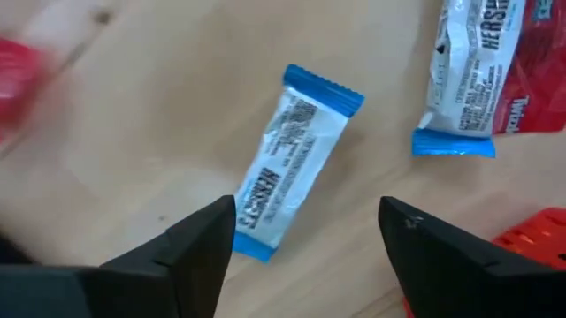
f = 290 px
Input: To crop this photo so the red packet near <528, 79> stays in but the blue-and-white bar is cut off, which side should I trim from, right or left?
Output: left
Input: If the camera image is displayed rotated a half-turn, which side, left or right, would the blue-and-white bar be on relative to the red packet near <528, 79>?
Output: right
